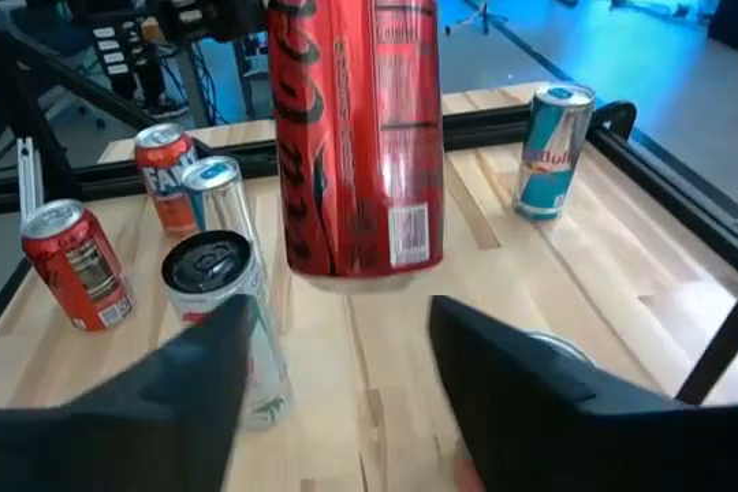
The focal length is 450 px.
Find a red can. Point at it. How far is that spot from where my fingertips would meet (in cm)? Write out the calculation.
Where the fingertips would meet: at (353, 318), depth ≈ 10.9 cm
Red can: at (356, 137), depth ≈ 14.6 cm
Forward = object depth - fingertip depth = 14.6 - 10.9 = 3.7 cm
Right of the fingertips ≈ 0.4 cm
Down from the fingertips ≈ -5.3 cm
Straight-line distance = √(forward² + right² + down²) = √(3.7² + 0.4² + (-5.3)²) = 6.5 cm
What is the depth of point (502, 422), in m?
0.075
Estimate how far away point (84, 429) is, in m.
0.039
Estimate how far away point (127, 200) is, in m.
0.640
